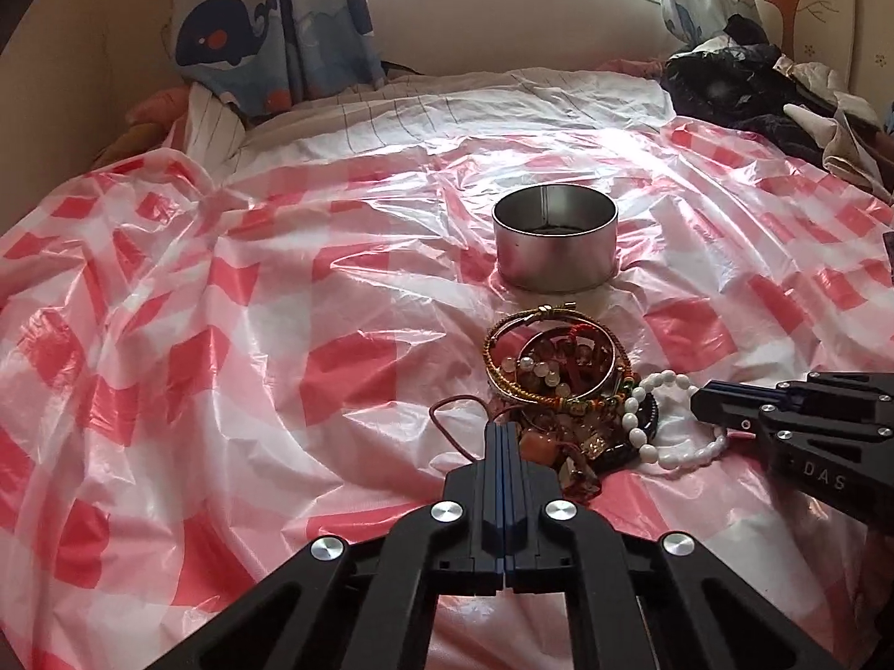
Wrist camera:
Input: Out of the metal tin at 576,246 and the crinkled red-and-white checked plastic sheet at 222,372, which one is the farther away?
Output: The metal tin.
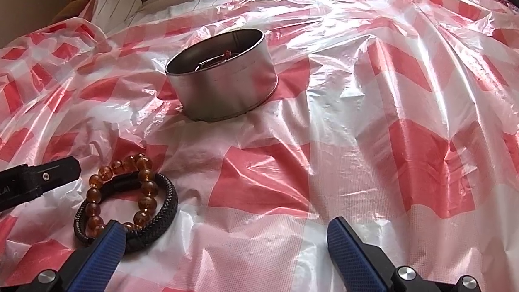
Input: Out of the crinkled red-and-white checked plastic sheet at 410,115 and the metal tin at 214,84, which one is the farther away?
Output: The metal tin.
